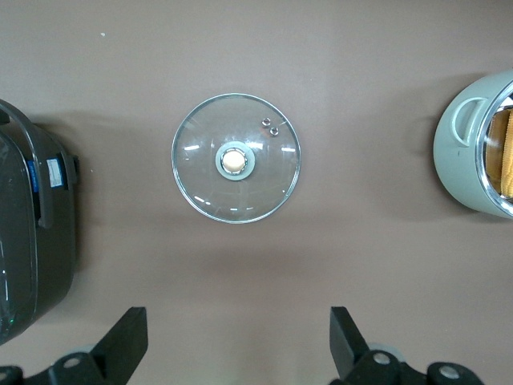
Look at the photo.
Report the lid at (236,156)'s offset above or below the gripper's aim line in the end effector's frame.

Up 9.6 centimetres.

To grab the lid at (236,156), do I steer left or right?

Left.

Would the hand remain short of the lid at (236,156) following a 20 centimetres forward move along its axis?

Yep.

